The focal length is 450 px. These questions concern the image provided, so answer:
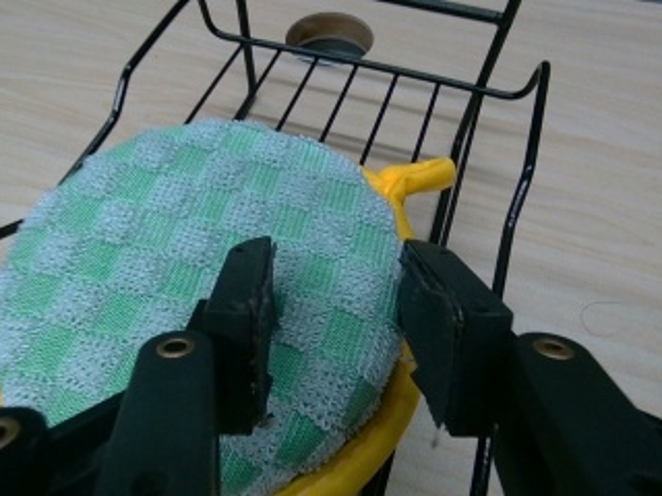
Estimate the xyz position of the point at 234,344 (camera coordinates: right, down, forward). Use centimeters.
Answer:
(-1.5, 1.5, 6.7)

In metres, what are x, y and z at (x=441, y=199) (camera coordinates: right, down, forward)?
(0.047, -0.021, 0.199)

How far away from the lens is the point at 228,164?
0.124 meters

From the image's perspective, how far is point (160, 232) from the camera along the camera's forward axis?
0.114m

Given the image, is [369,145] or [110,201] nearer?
[110,201]

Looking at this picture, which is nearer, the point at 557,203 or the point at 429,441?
the point at 429,441

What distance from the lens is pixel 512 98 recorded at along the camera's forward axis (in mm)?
183

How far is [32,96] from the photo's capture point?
9.10 inches

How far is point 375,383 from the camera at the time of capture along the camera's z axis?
8.8 centimetres

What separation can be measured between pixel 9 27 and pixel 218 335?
0.304 meters

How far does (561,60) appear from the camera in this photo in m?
0.251

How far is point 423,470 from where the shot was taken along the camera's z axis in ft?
0.481

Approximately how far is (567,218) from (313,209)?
13.3 centimetres

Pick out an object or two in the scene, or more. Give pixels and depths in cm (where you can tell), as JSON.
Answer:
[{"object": "small black wire rack", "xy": [534, 131]}, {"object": "small round brown disc", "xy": [332, 34], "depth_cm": 26.8}]

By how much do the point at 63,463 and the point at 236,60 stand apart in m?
0.233

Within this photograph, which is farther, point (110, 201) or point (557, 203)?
point (557, 203)

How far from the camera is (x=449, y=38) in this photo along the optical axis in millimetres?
259

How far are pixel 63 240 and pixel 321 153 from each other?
7.3cm
